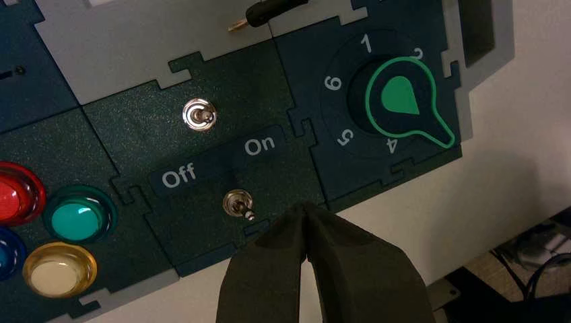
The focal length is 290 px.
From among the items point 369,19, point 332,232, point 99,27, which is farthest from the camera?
point 369,19

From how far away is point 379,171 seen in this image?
18.3 centimetres

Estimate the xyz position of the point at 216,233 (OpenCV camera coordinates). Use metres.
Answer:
(-0.040, 0.041, 0.171)

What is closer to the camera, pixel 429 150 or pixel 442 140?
pixel 442 140

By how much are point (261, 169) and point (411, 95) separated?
89 mm

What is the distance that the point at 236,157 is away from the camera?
0.528 ft

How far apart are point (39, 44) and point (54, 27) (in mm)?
10

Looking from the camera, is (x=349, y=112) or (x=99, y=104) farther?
(x=349, y=112)

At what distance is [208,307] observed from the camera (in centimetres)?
27.7

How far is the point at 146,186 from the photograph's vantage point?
0.15 m

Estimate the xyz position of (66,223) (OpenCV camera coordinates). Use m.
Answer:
(-0.107, 0.030, 0.141)

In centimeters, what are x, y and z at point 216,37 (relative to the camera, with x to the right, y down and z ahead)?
(-3.4, -6.2, 14.3)

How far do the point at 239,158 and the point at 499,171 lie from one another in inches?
11.91

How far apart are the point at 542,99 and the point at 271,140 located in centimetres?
31.6

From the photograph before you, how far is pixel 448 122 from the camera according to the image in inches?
7.31

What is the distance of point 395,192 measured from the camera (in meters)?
0.29

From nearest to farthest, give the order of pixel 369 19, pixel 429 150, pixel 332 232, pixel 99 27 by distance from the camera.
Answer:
pixel 332 232 → pixel 99 27 → pixel 369 19 → pixel 429 150

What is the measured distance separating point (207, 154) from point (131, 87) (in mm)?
49

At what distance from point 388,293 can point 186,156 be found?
0.395 feet

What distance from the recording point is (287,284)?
0.232 ft

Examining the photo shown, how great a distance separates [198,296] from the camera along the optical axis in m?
0.27

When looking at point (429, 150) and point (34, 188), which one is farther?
point (429, 150)

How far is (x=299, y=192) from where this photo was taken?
17.5 centimetres
